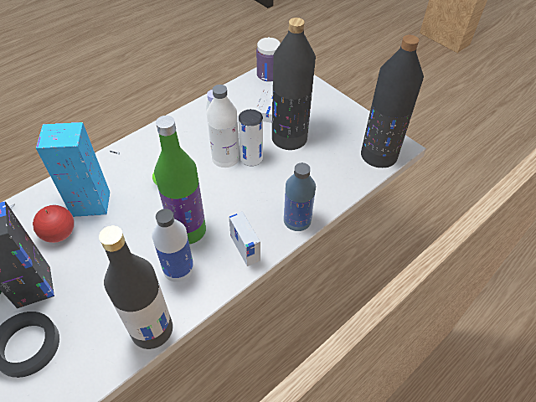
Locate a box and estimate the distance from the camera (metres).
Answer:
(74, 168), 0.909 metres

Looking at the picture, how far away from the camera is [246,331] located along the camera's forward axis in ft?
4.984

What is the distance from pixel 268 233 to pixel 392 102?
36.7 centimetres

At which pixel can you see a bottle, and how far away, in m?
(393, 105), 0.975 m

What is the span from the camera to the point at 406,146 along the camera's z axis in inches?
45.86

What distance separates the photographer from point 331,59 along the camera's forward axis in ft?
7.908

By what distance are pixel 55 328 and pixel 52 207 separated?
24.3 centimetres

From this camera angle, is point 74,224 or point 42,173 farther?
point 42,173

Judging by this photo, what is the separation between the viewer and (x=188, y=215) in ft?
2.986

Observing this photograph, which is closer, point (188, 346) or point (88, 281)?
point (88, 281)

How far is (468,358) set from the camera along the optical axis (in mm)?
1471

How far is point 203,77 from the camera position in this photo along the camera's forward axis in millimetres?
2313

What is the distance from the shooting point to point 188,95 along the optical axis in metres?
2.227

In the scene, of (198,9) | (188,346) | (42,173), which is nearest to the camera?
(188,346)

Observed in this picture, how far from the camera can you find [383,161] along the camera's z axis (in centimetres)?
110.1

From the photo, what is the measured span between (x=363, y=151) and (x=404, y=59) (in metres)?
0.262

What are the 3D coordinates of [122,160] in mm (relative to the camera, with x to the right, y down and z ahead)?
(-341, -95, 1127)

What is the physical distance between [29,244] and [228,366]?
2.610 ft

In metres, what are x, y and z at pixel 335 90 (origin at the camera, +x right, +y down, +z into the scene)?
(0.182, -0.299, 1.294)
